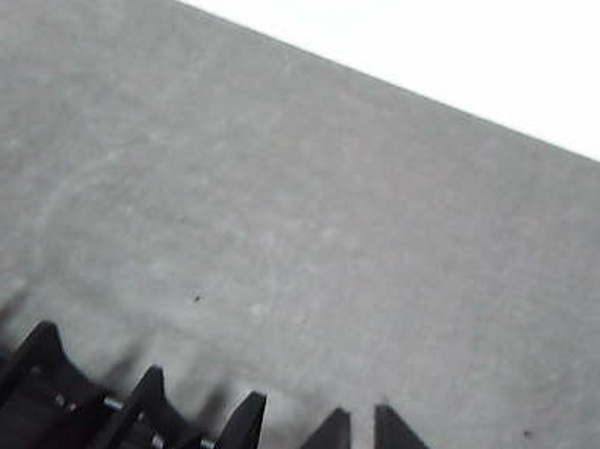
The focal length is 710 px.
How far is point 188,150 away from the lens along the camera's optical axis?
54.8 cm

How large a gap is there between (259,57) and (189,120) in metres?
0.107

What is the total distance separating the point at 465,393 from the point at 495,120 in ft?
0.941

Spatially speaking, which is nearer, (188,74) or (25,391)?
(25,391)

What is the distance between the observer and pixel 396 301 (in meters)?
0.477

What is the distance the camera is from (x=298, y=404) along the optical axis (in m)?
0.418

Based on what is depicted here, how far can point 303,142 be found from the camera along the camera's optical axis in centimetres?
57.2

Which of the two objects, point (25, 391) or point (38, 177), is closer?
point (25, 391)

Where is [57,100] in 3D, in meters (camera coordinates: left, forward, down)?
(0.183, 0.564, -0.094)

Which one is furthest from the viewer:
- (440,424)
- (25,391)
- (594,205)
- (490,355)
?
(594,205)

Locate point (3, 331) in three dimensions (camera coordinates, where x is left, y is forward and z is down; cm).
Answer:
(17.0, 42.6, 6.2)

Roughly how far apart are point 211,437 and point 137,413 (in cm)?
7.6

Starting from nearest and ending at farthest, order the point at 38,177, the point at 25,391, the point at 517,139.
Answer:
the point at 25,391
the point at 38,177
the point at 517,139

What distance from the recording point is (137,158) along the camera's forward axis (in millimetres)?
534

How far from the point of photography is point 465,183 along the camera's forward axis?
0.568m

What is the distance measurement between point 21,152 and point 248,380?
0.785ft

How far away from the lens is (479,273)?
505 millimetres

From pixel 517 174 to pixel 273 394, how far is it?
295mm

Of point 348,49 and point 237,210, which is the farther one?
point 348,49

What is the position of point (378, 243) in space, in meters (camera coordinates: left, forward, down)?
(-0.057, 0.511, 0.014)

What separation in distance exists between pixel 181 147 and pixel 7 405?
23.4cm

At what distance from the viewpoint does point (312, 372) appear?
0.433m

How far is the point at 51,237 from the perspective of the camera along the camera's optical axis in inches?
18.74
